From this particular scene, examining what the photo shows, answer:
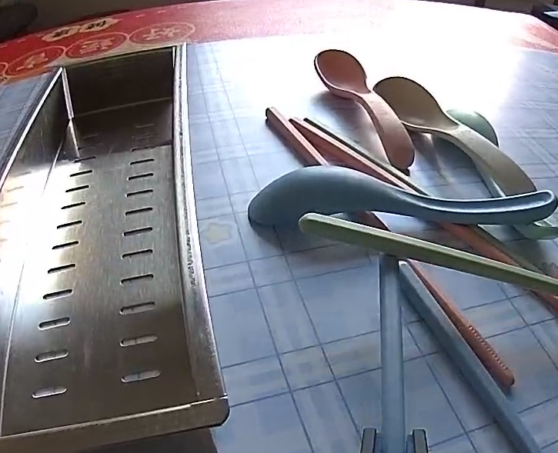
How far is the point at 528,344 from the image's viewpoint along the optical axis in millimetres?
166

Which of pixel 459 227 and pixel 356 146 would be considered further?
pixel 356 146

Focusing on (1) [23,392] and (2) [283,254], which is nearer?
(1) [23,392]

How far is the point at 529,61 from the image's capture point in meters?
0.470

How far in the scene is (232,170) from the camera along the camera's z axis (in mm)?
259

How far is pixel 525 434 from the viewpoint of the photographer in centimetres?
13.1

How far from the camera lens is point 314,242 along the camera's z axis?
0.695 feet

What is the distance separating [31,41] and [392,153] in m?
0.510

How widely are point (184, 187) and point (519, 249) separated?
157mm

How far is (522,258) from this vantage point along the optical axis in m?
0.199

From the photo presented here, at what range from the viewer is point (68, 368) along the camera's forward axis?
0.161 metres

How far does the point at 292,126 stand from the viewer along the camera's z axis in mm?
285

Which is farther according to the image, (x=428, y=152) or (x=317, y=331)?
(x=428, y=152)

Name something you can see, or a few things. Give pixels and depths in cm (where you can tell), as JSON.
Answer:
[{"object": "blue chopstick", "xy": [389, 348]}, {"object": "blue spoon", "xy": [395, 203], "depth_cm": 21.2}, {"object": "green chopstick", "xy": [442, 255]}]

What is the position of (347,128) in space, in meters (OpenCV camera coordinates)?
(0.042, -0.064, 0.299)

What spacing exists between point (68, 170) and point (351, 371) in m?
0.207

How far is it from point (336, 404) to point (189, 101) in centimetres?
25.3

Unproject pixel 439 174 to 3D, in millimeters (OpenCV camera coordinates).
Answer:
(89, -31, 259)
